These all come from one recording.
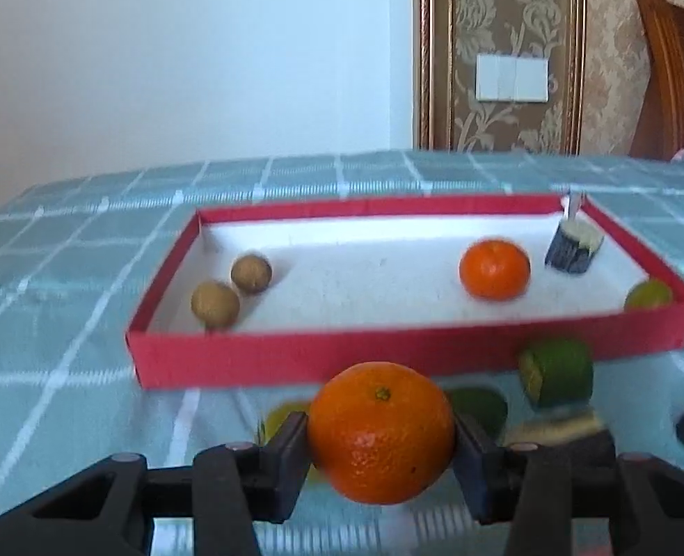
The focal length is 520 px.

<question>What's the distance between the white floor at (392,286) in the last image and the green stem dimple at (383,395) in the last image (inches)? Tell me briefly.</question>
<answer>I'd say 8.3 inches.</answer>
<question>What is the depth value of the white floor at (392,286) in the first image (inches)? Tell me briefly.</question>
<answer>I'd estimate 13.6 inches.</answer>
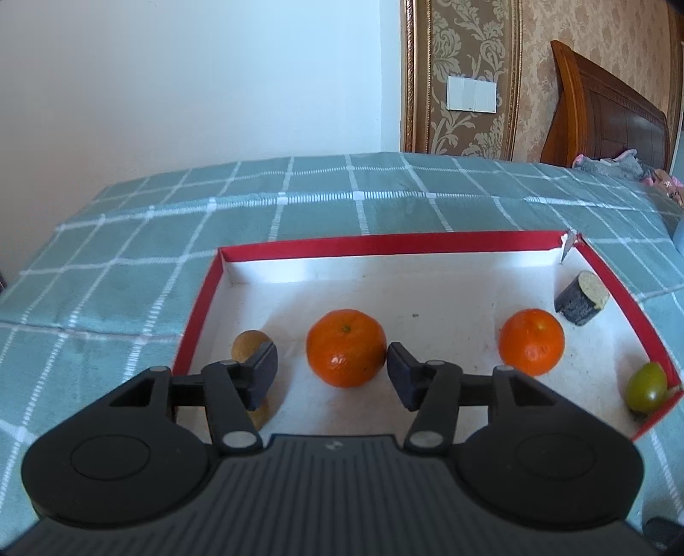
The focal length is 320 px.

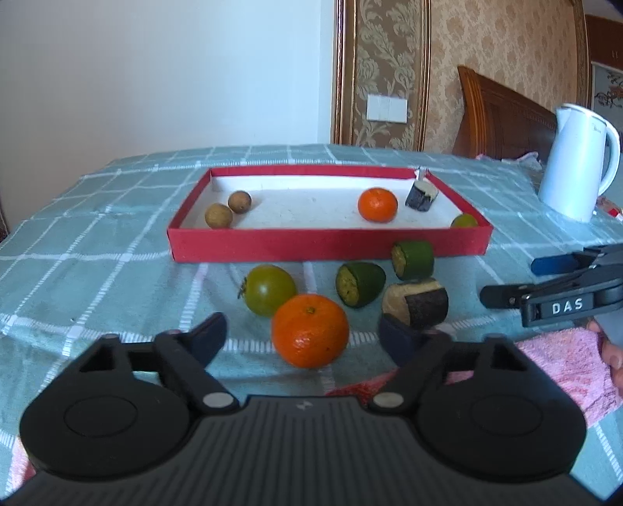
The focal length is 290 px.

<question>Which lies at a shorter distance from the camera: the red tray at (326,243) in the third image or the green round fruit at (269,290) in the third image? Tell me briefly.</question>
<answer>Closer: the green round fruit</answer>
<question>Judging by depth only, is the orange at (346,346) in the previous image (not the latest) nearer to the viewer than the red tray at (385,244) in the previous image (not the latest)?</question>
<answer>Yes</answer>
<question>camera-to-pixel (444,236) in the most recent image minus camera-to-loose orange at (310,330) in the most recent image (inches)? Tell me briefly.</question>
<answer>It's 4.0 inches farther away.</answer>
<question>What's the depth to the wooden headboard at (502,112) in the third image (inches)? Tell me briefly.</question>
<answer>Looks like 41.8 inches.</answer>
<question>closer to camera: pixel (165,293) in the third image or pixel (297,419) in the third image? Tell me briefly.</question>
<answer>Pixel (297,419) in the third image, I think.</answer>
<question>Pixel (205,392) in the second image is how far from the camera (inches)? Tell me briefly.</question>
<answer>Estimated at 3.3 inches.</answer>
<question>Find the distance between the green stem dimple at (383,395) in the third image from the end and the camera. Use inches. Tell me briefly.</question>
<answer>Roughly 5.4 inches.</answer>
